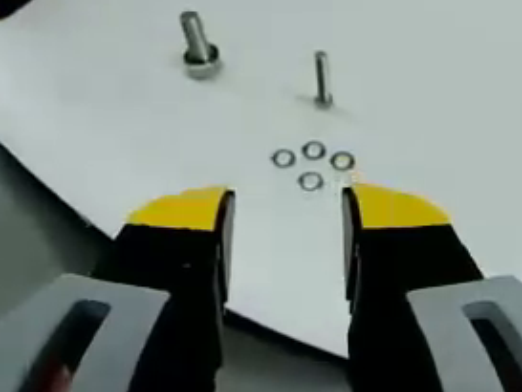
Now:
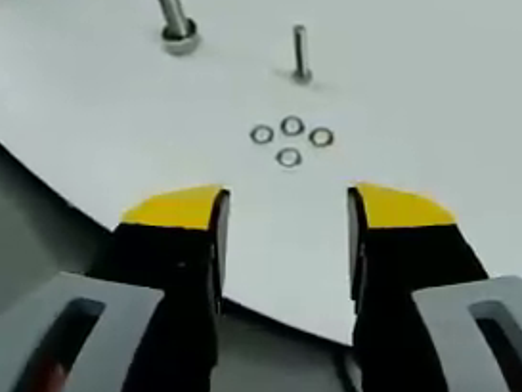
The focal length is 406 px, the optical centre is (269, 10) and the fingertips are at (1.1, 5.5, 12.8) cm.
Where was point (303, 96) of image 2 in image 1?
[324, 121]
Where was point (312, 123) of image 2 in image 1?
[333, 147]
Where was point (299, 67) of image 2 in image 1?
[320, 92]
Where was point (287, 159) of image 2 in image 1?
[309, 183]
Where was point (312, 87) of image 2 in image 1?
[333, 111]
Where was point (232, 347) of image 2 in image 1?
[246, 364]
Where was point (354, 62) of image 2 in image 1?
[374, 85]
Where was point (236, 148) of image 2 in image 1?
[257, 171]
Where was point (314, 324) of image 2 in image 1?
[328, 341]
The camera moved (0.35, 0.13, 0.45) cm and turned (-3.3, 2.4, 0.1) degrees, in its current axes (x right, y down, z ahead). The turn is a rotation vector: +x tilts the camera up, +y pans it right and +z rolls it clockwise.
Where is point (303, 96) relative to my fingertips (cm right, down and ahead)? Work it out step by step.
Match in image 1: (324, 121)
Lens distortion: small
Corrected for the turn = (324, 121) rotated by (3.3, -2.4, -0.1) degrees = (306, 96)
Shift in x = 306 − 303 = 3 px, too small to triangulate
Depth ≈ 33.2 cm
Right of the camera ≈ 2.8 cm
Down from the camera ≈ 7.2 cm
Offset = (right, down, depth) − fingertips = (2.8, 7.2, 33.2) − (1.1, 5.5, 12.8) = (1.7, 1.7, 20.4) cm
If I closed now, would that point be between the fingertips? no
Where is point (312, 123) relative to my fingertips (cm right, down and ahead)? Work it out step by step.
Match in image 1: (333, 147)
Lens distortion: small
Corrected for the turn = (333, 147) rotated by (3.3, -2.4, -0.1) degrees = (315, 121)
Shift in x = 315 − 312 = 3 px, too small to triangulate
Depth ≈ 31.0 cm
Right of the camera ≈ 3.4 cm
Down from the camera ≈ 8.9 cm
Offset = (right, down, depth) − fingertips = (3.4, 8.9, 31.0) − (1.1, 5.5, 12.8) = (2.3, 3.4, 18.2) cm
If I closed now, would that point be between the fingertips? no
